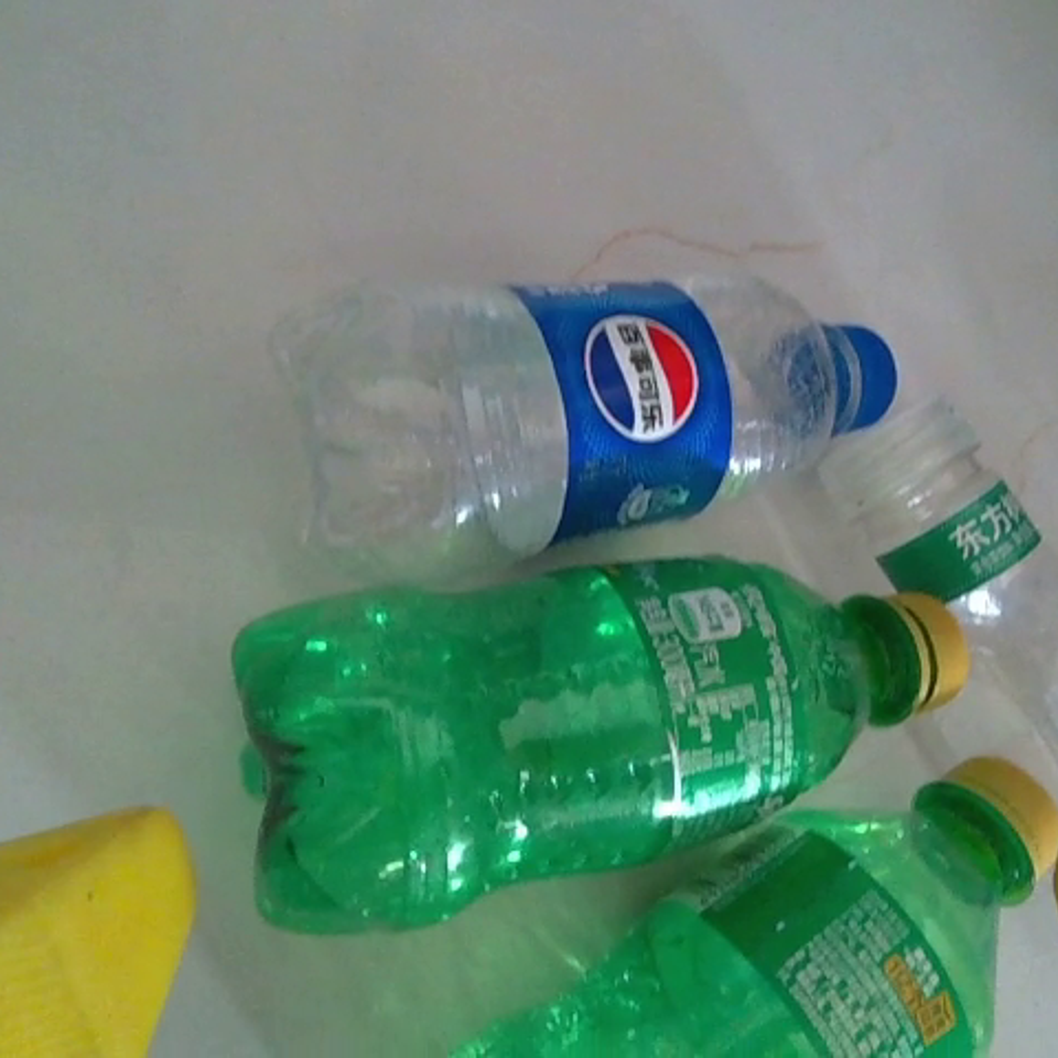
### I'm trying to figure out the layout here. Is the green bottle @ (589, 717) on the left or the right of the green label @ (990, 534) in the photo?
Left.

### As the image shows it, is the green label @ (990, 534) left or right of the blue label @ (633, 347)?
Right.

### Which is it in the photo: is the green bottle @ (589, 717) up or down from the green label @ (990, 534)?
Down.

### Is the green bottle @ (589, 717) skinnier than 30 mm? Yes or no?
No.

